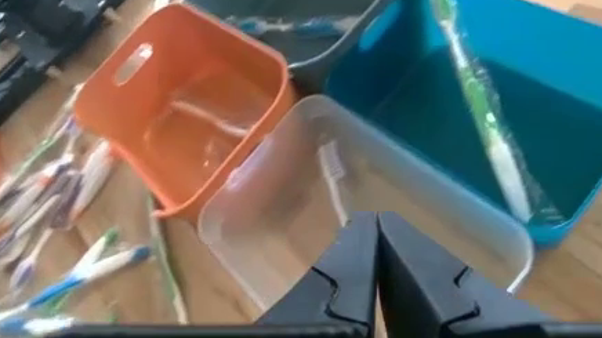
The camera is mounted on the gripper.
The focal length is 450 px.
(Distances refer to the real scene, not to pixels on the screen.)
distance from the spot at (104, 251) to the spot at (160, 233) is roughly 6cm
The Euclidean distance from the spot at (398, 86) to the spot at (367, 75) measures 4cm.
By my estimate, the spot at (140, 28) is 43cm from the camera.
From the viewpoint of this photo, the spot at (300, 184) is 35cm away.
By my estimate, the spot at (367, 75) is 34cm from the camera.
